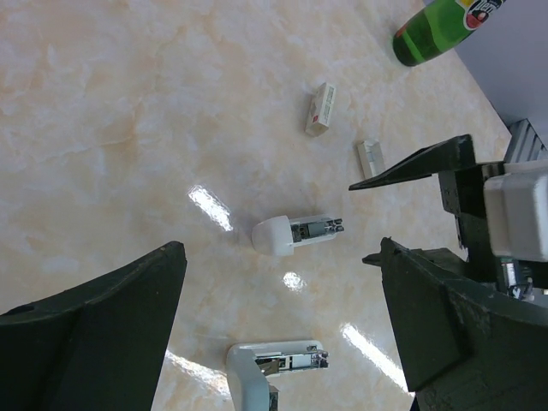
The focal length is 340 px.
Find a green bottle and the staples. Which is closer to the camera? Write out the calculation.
Green bottle: pixel (432, 29), depth ≈ 45.6 cm
Staples: pixel (321, 108), depth ≈ 37.6 cm
Compare the depths: 37.6 < 45.6
Closer to the camera: staples
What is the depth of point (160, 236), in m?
0.298
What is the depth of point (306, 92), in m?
0.407
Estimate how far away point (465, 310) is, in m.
0.078
